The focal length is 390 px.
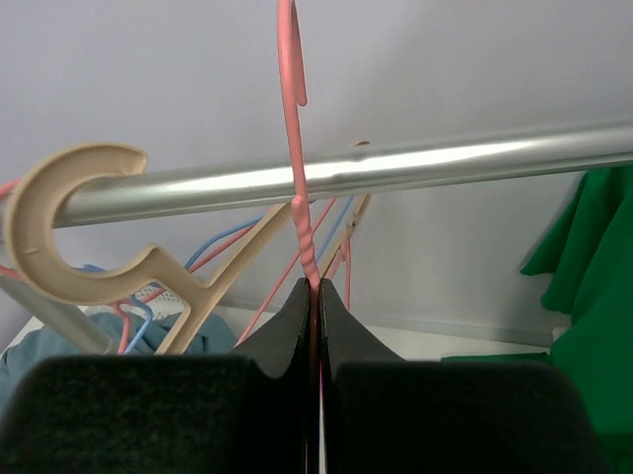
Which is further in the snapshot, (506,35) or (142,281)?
(506,35)

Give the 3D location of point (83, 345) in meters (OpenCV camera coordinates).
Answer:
(-0.161, 0.075, 0.262)

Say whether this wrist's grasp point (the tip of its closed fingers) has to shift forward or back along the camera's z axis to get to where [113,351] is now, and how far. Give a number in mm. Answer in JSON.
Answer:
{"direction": "forward", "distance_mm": 131}

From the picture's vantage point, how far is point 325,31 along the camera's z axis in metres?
0.35

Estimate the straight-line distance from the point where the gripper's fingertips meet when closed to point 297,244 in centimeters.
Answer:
44.1

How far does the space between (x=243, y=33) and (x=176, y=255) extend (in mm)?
437

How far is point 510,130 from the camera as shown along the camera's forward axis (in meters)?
0.14

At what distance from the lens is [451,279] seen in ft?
1.89

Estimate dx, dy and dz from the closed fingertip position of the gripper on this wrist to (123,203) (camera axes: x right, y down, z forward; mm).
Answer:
(-81, -30, 12)

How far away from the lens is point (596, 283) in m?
0.39

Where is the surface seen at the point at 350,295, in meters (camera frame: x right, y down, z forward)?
(0.057, 0.102, 0.660)

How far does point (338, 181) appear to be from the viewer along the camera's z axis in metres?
0.15

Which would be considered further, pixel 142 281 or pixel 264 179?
pixel 142 281

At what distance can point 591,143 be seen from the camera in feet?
0.45

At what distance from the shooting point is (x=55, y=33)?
41.1 centimetres

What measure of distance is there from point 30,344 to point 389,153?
63.7cm

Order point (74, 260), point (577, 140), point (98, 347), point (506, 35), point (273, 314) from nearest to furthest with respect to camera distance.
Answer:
point (577, 140)
point (98, 347)
point (506, 35)
point (273, 314)
point (74, 260)

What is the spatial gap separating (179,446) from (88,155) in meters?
0.17

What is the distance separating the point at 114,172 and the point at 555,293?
0.52m

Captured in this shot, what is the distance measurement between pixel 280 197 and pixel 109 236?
652 millimetres

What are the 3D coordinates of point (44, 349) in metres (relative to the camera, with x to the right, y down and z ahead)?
(-0.391, 0.163, 0.544)

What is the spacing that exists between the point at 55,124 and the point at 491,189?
0.56 metres

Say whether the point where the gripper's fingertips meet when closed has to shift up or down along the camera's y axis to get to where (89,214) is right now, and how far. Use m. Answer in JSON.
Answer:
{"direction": "up", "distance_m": 0.026}

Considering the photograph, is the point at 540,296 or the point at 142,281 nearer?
the point at 142,281

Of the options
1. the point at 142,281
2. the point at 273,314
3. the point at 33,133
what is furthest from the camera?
the point at 273,314

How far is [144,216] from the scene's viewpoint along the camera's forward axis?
0.17 meters

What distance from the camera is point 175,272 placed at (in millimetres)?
198
